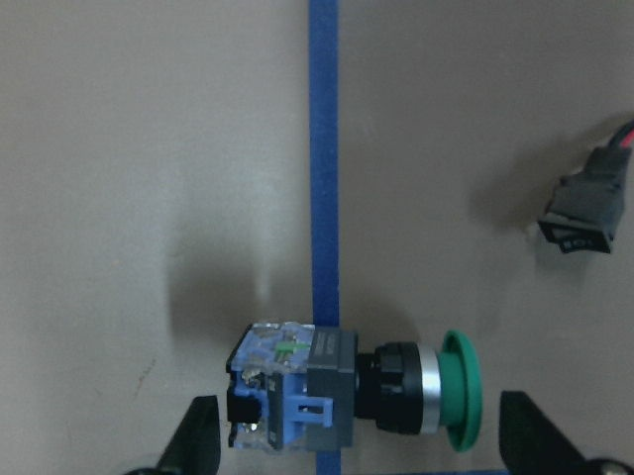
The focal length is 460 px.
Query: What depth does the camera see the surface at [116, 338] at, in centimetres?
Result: around 17.2 cm
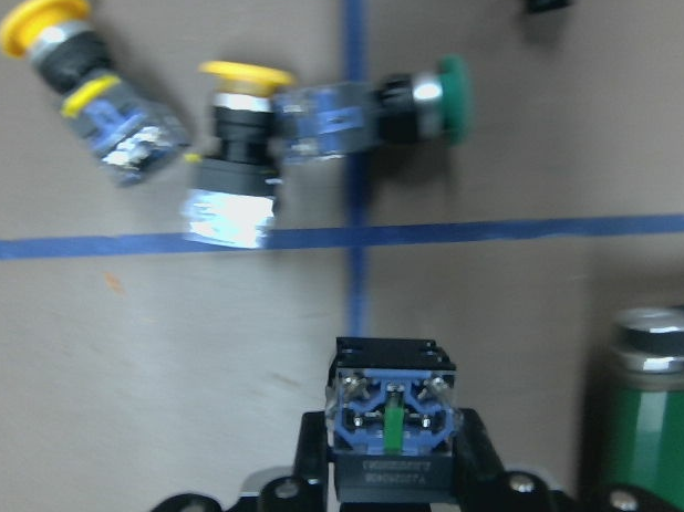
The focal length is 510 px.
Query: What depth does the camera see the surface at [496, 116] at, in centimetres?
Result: around 25.2 cm
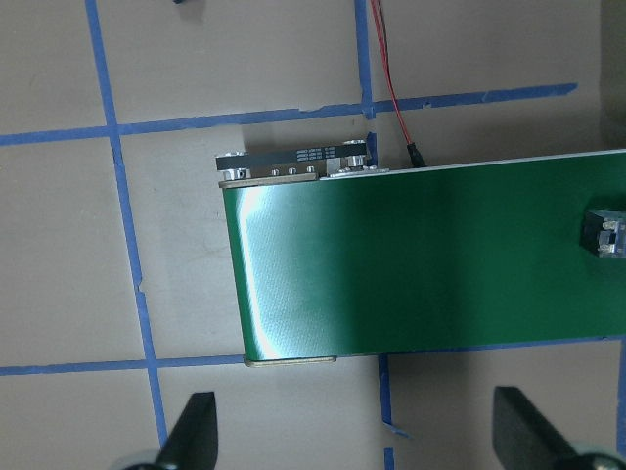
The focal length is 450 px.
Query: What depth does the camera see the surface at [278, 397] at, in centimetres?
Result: around 47.4 cm
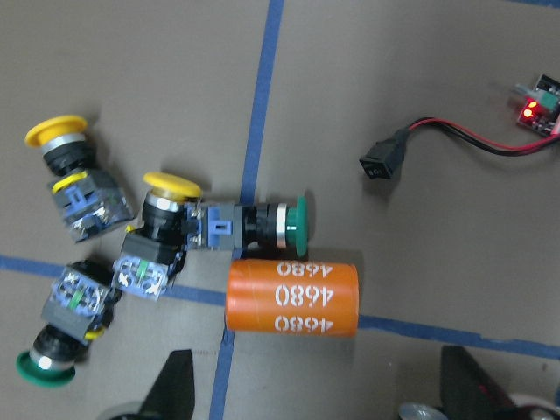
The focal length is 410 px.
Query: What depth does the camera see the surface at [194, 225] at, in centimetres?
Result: around 25.5 cm
